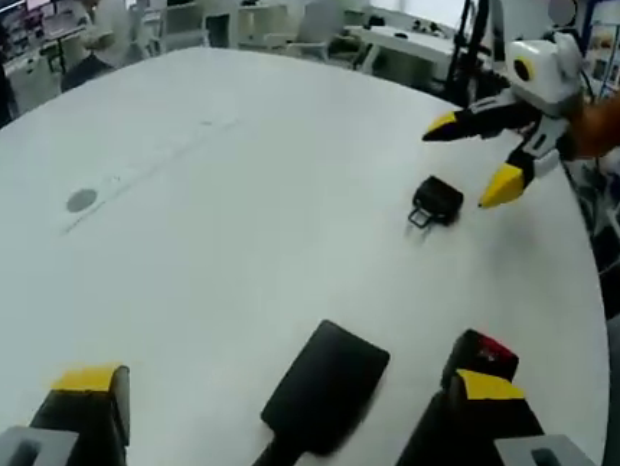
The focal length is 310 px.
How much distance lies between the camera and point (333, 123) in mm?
469

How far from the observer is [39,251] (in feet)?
0.716

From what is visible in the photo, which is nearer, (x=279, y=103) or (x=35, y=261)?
(x=35, y=261)

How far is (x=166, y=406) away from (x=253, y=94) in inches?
21.22

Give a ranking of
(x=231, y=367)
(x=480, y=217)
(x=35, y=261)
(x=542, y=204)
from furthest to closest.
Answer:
(x=542, y=204), (x=480, y=217), (x=35, y=261), (x=231, y=367)

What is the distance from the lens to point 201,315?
208mm

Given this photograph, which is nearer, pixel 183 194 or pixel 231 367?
pixel 231 367

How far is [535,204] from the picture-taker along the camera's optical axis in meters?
0.387

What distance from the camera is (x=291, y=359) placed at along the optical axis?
0.194m

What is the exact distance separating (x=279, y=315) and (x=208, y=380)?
0.070m

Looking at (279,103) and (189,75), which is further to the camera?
(189,75)

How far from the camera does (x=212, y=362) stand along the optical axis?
0.603 feet

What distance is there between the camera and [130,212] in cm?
27.4

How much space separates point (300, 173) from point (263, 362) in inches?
8.89

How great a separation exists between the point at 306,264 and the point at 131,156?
0.281 meters

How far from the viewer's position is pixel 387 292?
0.800ft

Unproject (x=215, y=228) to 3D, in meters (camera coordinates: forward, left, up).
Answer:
(0.272, 0.086, 0.004)

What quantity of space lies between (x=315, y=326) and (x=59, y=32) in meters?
3.612

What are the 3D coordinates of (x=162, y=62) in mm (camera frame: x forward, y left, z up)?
(749, 439, 522)

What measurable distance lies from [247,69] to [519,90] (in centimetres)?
63.1

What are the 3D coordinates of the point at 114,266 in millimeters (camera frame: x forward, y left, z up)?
(225, 168, -29)

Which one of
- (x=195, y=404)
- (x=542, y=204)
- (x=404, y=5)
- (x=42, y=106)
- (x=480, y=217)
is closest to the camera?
(x=195, y=404)

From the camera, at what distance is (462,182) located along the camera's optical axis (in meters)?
0.390
